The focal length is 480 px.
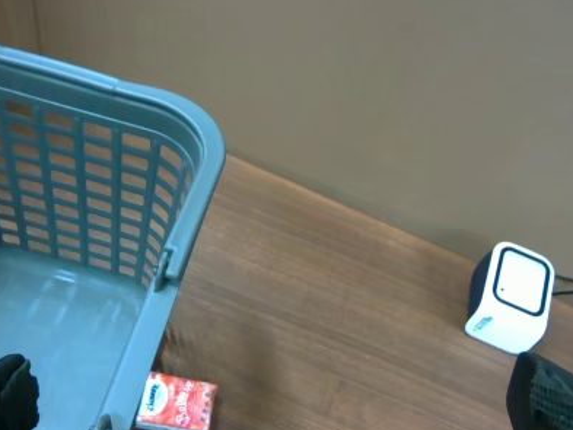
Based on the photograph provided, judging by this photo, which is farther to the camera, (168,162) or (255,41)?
(255,41)

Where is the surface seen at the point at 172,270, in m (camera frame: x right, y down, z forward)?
(-0.068, 0.033, 0.279)

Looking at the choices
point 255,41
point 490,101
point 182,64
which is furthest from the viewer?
point 182,64

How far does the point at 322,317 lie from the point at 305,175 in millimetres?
245

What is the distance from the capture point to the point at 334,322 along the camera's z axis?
0.614 metres

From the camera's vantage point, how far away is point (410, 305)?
663 mm

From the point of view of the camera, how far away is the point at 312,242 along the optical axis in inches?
27.39

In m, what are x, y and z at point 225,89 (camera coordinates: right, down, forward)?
(-0.092, -0.188, 0.707)

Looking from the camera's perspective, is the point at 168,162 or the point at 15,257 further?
the point at 15,257

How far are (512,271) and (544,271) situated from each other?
4.7cm

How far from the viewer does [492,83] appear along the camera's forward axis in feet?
1.900

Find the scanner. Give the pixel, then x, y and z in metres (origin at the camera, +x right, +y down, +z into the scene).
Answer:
(511, 295), at (0.294, 0.105, 0.626)

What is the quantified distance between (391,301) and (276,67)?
36.1 cm

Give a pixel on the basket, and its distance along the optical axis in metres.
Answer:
[171, 139], 0.394 metres

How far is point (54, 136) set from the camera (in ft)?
1.403

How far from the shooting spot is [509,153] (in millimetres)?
630

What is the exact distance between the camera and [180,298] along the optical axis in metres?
0.585

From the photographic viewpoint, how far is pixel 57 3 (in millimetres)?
703

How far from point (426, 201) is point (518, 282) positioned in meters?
0.170
